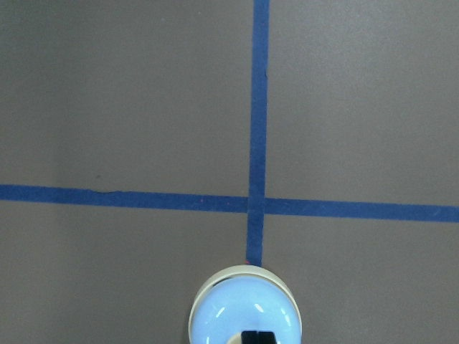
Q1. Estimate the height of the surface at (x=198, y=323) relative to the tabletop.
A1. It's 1.1 inches up.

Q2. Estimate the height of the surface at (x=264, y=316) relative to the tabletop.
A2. Its height is 1.4 inches.

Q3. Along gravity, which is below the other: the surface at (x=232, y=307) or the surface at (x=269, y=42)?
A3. The surface at (x=269, y=42) is lower.

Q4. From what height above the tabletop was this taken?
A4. It's 8.0 inches up.

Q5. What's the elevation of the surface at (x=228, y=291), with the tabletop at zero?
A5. It's 1.1 inches up.

